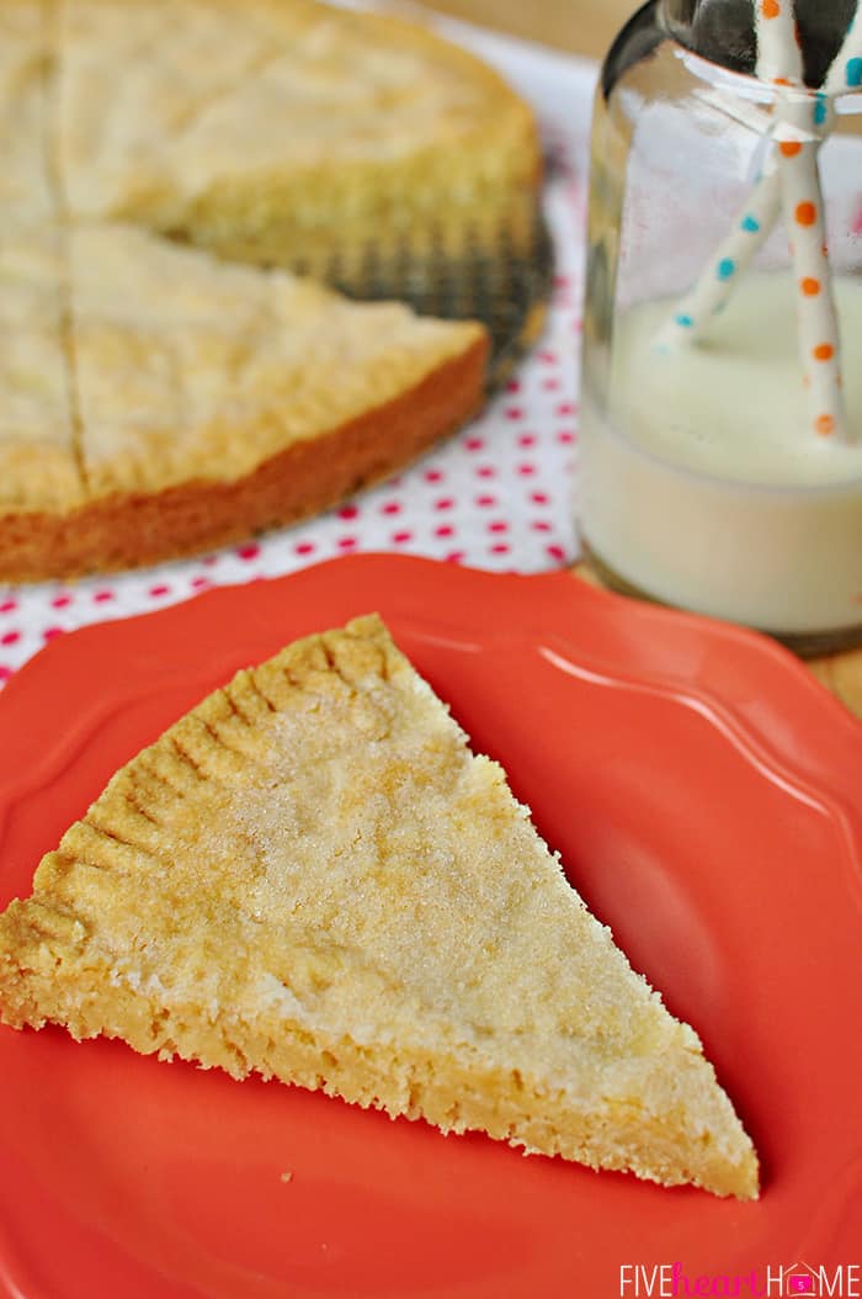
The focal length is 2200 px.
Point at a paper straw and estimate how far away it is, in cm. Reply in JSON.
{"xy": [813, 287], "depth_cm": 39.5}
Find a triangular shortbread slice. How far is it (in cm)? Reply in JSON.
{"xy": [248, 377], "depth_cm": 48.0}
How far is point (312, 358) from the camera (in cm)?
48.6
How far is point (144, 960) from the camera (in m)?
0.35
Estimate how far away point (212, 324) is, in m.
0.49
